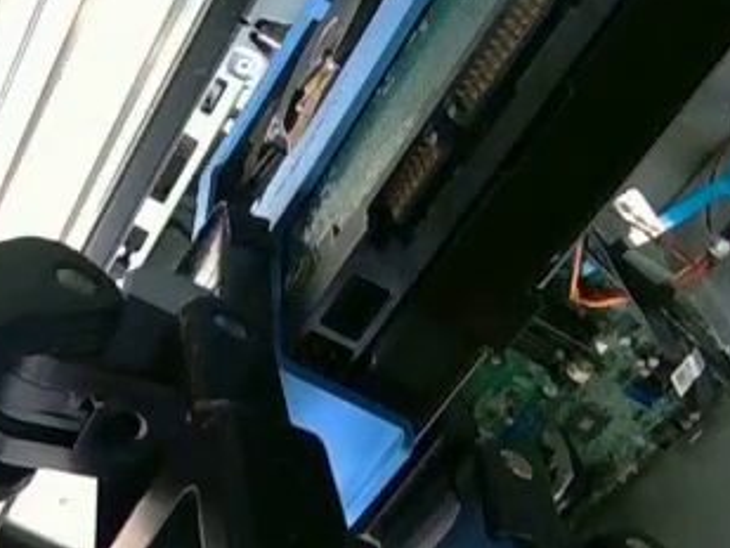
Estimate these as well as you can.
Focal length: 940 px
In this image, the depth of the disk located at (457, 57) is roughly 12cm.
The spot at (433, 166) has a depth from the camera of 12cm.
The Euclidean distance from the spot at (303, 367) to the disk located at (457, 57) measures 5cm.
Of the spot at (86, 520) and the spot at (457, 331), nearest the camera position is the spot at (457, 331).
The spot at (719, 372) has a depth from the camera of 48cm.
The spot at (142, 305) and the spot at (719, 372) sit about 42cm from each other.
